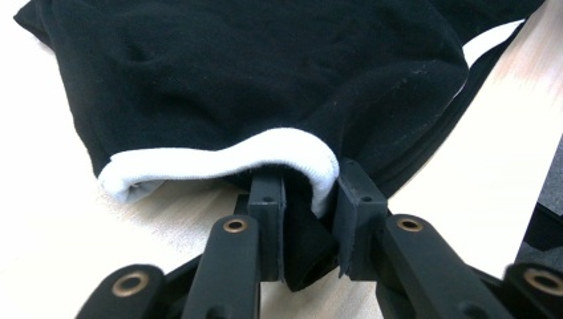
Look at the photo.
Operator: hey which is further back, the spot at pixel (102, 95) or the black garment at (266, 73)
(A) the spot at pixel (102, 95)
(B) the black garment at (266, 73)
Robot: (B) the black garment at (266, 73)
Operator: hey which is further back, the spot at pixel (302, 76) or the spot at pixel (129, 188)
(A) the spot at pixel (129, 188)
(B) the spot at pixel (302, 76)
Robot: (B) the spot at pixel (302, 76)
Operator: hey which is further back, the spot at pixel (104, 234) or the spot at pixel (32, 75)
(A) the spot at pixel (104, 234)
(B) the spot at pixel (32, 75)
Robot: (B) the spot at pixel (32, 75)
